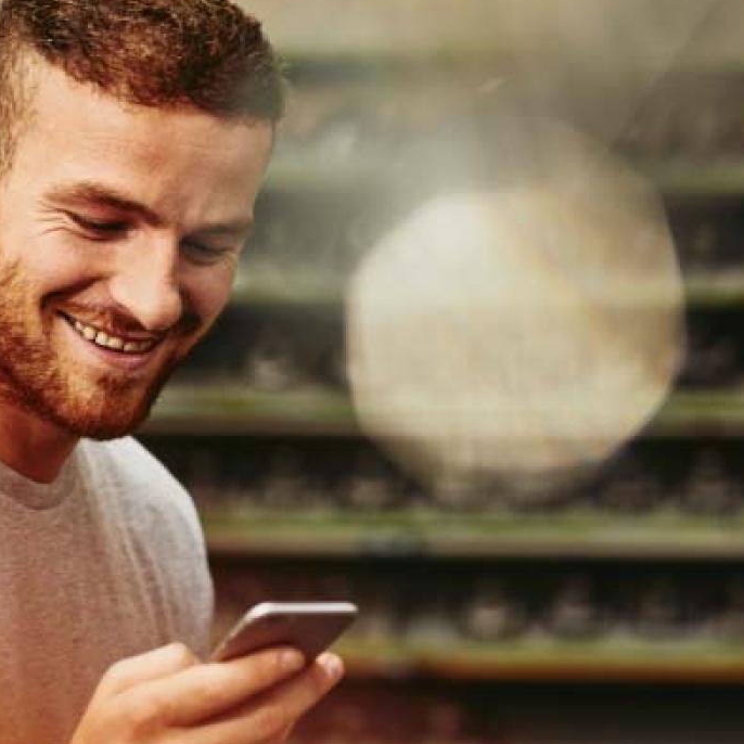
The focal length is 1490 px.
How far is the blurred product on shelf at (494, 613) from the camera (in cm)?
388.9
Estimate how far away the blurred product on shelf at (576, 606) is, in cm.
387.5
